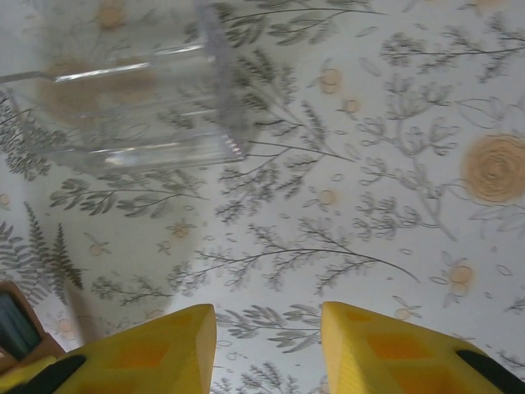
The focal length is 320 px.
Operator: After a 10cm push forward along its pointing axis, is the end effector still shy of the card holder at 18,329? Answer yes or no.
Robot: no
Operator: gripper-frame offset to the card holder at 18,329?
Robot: The gripper should go 14.0cm left, 7.2cm down and 6.2cm forward.
